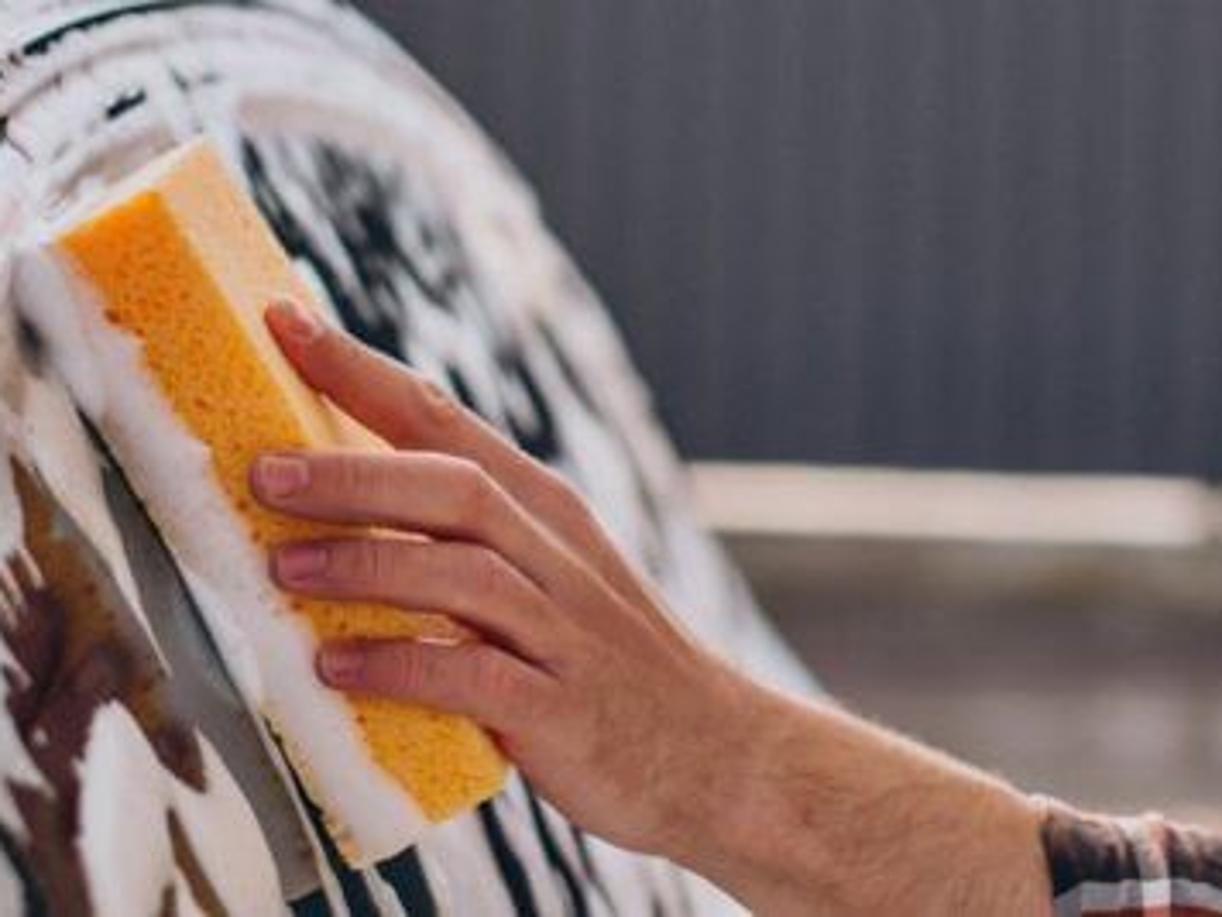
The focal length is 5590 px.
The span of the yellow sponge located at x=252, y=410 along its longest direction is 0.17 meters.
